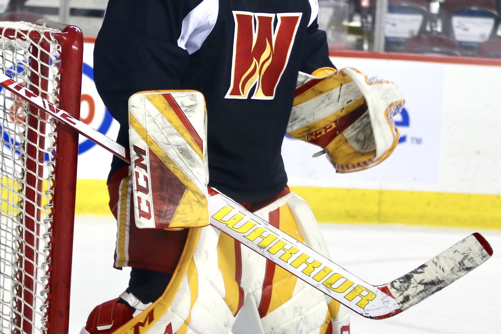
What's the range from the camera to the black practice jersey?
A. 3.14 m B. 1.43 m
A.

What's the range from the camera to the surface at 240,132?
A. 12.81 m B. 3.22 m C. 8.08 m D. 5.10 m
B.

What's the range from the camera to the goalie stick?
A. 2.05 m B. 3.12 m
B.

What's the range from the camera to the goalie catch glove?
A. 3.48 m B. 1.62 m C. 7.48 m D. 16.06 m
A.

What's the range from the camera to the surface at 200,237?
A. 1.59 m B. 6.07 m C. 3.11 m D. 11.85 m
C.

What's the range from the camera to the surface at 238,222?
A. 1.70 m B. 3.10 m
B.

